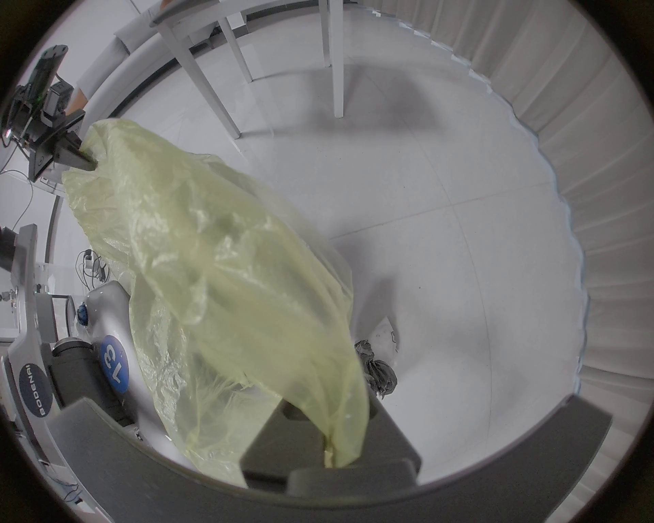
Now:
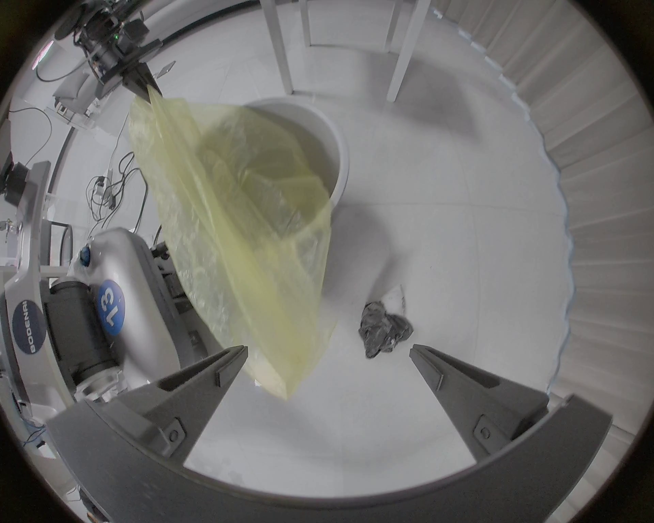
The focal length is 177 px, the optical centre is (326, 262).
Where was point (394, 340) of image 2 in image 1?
[379, 392]
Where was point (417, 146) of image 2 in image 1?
[377, 157]
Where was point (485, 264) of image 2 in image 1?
[481, 266]
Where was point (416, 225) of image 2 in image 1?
[393, 246]
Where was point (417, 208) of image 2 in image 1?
[391, 226]
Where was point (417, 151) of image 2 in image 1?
[378, 163]
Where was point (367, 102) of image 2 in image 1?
[316, 125]
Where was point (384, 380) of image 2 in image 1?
[394, 413]
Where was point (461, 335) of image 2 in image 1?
[470, 349]
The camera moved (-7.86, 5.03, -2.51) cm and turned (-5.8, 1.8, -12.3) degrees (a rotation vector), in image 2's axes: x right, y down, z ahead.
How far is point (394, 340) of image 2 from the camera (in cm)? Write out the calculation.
In image 1: (379, 392)
Lens distortion: too large to triangulate
Depth by eye ≈ 25.7 cm
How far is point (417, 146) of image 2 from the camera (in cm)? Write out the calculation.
In image 1: (377, 157)
Lens distortion: too large to triangulate
Depth by eye ≈ 42.3 cm
